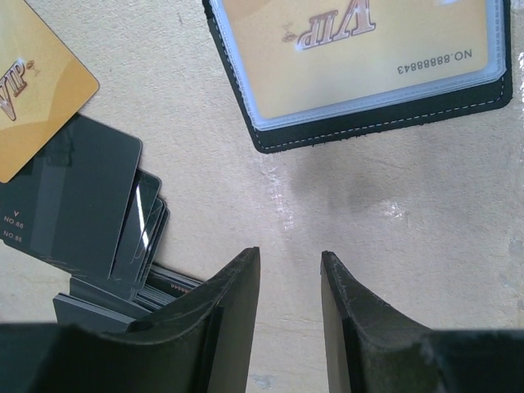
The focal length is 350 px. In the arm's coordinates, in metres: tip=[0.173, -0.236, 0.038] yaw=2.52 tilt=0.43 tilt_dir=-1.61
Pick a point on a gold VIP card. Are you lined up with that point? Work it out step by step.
Gold VIP card: pixel (26, 85)
Going straight down, the gripper lands at: (307, 220)
Error right in the image ≈ -0.136 m
Error up in the image ≈ 0.060 m
Image right, in the arm's axes = (cos(yaw), sin(yaw)) = (cos(2.52), sin(2.52)) = (-0.813, 0.582)
Image up, in the arm's axes = (-sin(yaw), cos(yaw)) = (-0.582, -0.813)
Move = error right * image right + error up * image up = -0.136 * (-0.813, 0.582) + 0.060 * (-0.582, -0.813) = (0.076, -0.128) m
New position = tip + move = (0.173, -0.236) + (0.076, -0.128) = (0.249, -0.364) m
Length of the move = sqrt(0.076^2 + (-0.128)^2) = 0.149 m
Lined up (within 0.02 m)? 0.149 >= 0.02, so no
